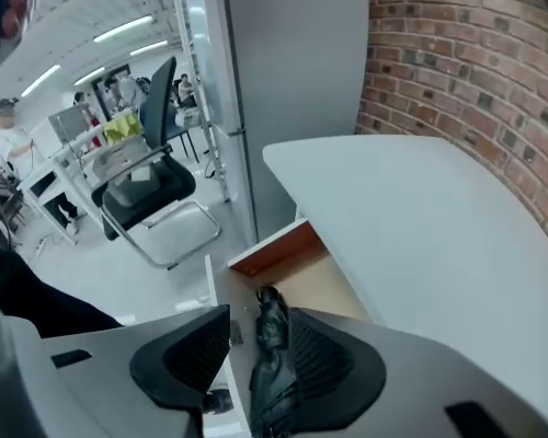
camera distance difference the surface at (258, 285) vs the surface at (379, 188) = 20 centimeters.
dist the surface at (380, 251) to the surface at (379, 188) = 9 centimeters.
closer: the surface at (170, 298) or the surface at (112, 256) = The surface at (170, 298).
